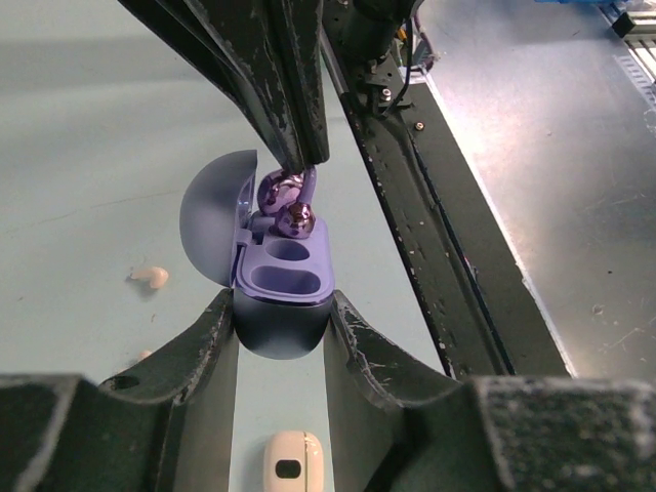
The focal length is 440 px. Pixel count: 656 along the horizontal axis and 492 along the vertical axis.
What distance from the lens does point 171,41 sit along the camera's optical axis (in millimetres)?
128

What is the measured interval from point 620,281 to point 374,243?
0.928 feet

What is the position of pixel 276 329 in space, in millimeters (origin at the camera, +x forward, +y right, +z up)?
(109, -13, -21)

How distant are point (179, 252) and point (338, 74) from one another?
0.991ft

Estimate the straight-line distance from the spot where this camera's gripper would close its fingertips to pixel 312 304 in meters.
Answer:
0.039

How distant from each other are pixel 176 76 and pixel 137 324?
286mm

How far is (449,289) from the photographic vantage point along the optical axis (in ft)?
1.464

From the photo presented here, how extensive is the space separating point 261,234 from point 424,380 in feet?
0.231

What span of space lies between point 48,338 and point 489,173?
0.483 m

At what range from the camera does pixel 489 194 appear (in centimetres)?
51.7

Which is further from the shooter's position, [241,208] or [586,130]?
[586,130]

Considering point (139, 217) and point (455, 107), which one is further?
point (455, 107)

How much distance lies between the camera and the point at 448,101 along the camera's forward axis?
1.877ft

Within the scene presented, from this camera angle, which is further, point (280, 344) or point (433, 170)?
point (433, 170)

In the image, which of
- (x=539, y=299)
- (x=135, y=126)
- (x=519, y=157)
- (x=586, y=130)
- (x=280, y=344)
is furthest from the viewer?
(x=586, y=130)

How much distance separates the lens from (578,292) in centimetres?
48.7

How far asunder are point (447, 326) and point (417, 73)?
1.108 ft

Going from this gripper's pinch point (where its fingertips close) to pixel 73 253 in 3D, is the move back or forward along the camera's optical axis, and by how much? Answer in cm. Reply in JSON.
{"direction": "forward", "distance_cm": 21.7}

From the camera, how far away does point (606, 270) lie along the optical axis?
0.511 m

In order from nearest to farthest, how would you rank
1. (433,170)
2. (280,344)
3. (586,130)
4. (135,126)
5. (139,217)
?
1. (280,344)
2. (139,217)
3. (135,126)
4. (433,170)
5. (586,130)

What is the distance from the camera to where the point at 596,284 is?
1.633ft

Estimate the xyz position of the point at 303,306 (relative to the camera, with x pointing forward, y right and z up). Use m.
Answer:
(0.111, -0.006, -0.015)

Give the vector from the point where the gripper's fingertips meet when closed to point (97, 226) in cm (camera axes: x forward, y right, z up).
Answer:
(23.4, -19.4, 3.7)

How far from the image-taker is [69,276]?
35.6cm

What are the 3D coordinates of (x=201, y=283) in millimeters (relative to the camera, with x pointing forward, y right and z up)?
(385, -113, -33)

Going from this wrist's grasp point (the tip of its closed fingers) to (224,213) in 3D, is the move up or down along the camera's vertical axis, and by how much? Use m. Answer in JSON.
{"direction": "up", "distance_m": 0.028}

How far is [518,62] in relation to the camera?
648 mm
